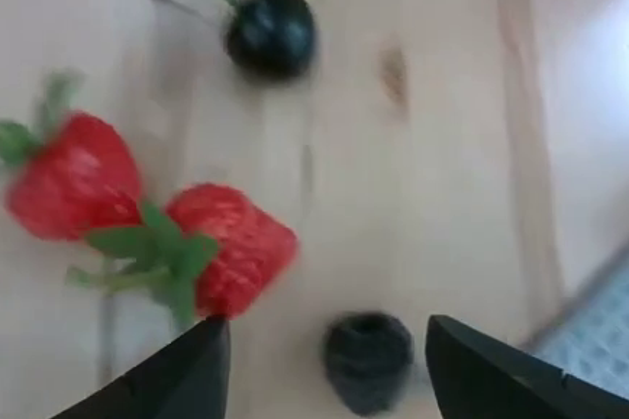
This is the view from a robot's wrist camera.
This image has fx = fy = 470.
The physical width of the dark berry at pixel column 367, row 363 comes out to 2.3 cm.
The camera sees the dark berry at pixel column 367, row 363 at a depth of 11.6 cm.
